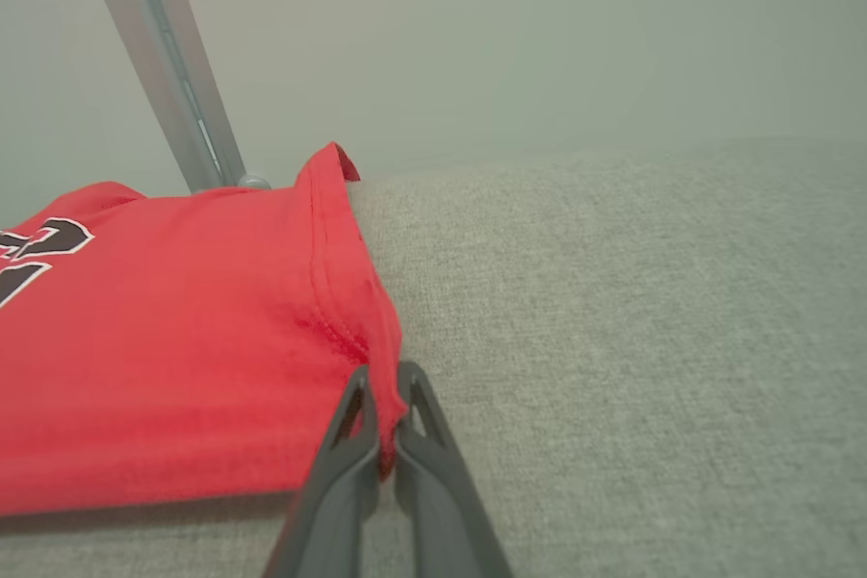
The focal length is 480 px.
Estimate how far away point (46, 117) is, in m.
0.499
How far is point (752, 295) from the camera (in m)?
0.148
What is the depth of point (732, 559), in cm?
9.5
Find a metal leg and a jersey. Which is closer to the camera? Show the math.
Metal leg: at (177, 91), depth ≈ 48.9 cm
Jersey: at (42, 379), depth ≈ 14.0 cm
Compare the depths: 14.0 < 48.9
Closer to the camera: jersey
